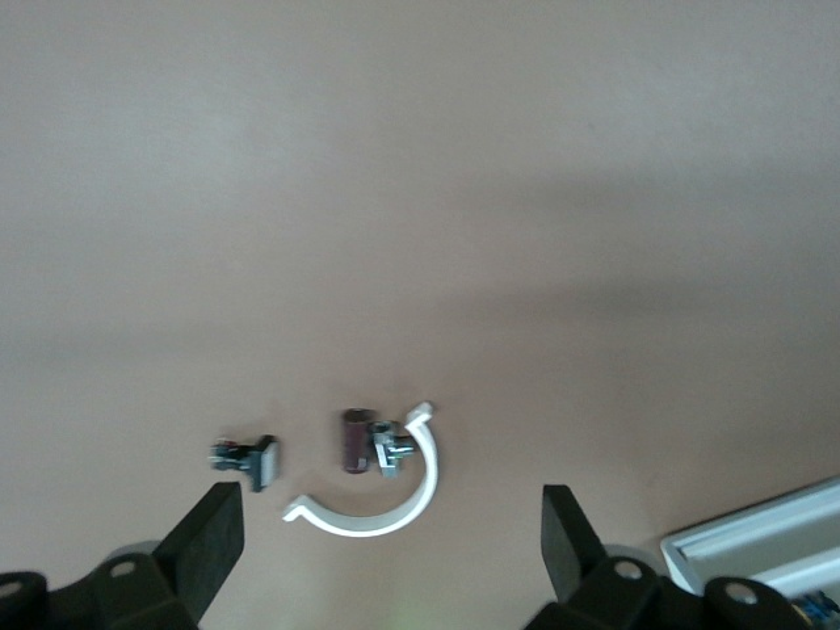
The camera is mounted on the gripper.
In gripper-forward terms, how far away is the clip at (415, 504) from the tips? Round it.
about 37 cm
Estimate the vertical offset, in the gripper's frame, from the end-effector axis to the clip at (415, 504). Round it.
17 cm down
